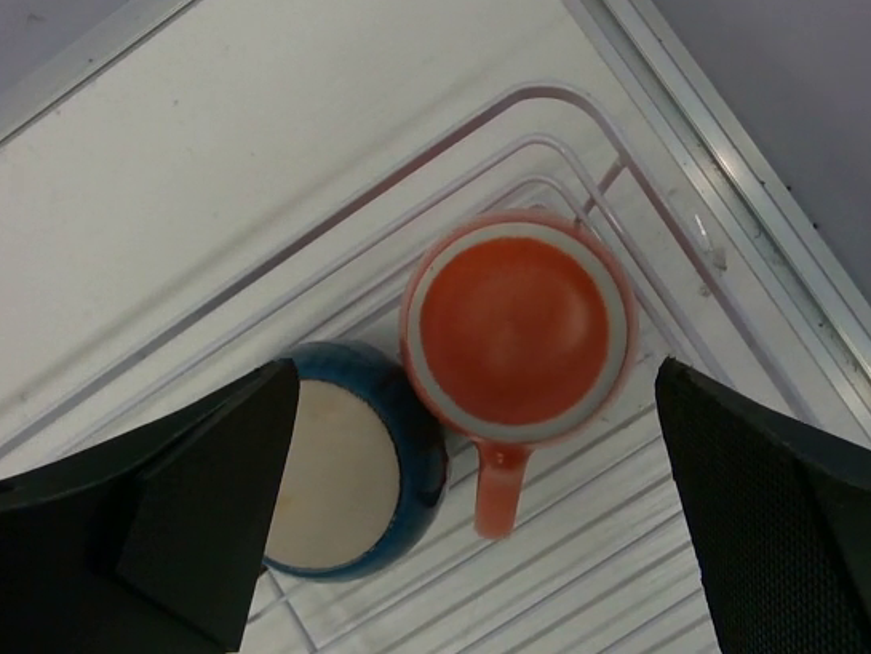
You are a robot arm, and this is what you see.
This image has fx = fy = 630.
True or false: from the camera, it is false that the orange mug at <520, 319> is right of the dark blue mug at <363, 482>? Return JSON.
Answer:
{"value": "false"}
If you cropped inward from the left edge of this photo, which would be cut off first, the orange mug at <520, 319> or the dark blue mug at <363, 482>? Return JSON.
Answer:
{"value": "the dark blue mug"}
